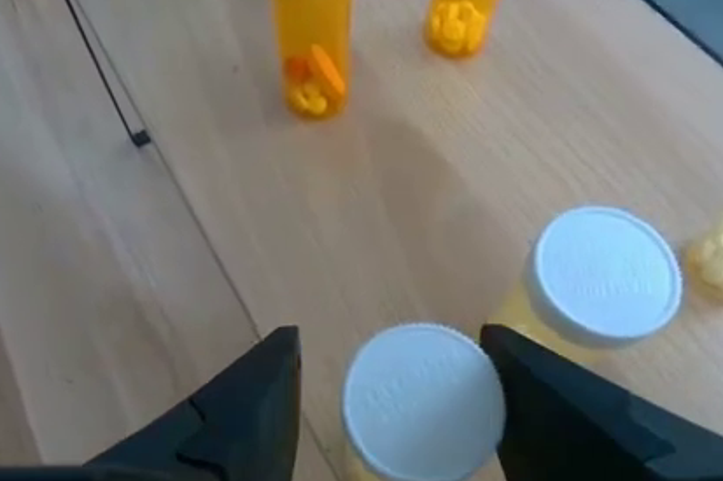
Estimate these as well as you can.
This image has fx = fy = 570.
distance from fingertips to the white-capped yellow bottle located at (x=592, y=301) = 36 mm.
